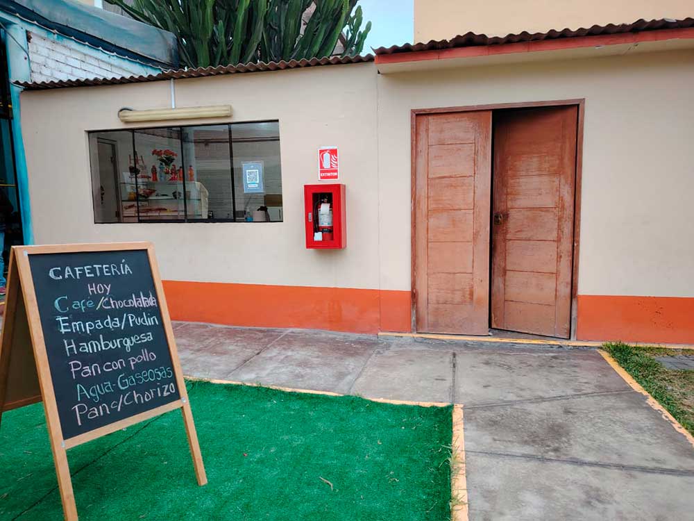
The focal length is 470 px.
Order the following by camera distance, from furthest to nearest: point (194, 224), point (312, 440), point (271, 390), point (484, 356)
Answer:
point (194, 224) → point (484, 356) → point (271, 390) → point (312, 440)

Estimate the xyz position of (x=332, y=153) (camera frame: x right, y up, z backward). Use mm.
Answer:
(-171, 1280, -5605)

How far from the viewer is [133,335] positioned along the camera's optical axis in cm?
276

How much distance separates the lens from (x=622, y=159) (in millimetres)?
4941

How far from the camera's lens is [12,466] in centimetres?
301

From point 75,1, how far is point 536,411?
9.03 meters

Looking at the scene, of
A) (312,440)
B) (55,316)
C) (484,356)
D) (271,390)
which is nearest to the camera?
(55,316)

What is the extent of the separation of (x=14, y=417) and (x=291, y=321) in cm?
304

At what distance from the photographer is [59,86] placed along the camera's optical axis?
6.34 metres

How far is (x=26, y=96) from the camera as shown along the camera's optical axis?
655 cm

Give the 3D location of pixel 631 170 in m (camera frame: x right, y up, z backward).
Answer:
(3.00, 0.95, -4.93)

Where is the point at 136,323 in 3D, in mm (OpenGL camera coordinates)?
(-1255, -374, -2781)

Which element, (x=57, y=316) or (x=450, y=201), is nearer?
(x=57, y=316)

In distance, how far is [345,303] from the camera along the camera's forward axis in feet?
19.0

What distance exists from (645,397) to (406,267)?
2.65 m

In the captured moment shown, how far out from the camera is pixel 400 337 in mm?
5551

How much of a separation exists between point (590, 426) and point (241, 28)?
10217mm

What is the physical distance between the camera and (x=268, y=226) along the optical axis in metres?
5.92

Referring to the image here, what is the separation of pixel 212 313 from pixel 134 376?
3.64 meters

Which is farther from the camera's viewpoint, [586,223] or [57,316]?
[586,223]

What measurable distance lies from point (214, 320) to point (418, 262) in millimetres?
2868

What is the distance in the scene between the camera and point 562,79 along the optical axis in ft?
16.3

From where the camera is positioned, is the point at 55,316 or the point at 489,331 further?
the point at 489,331
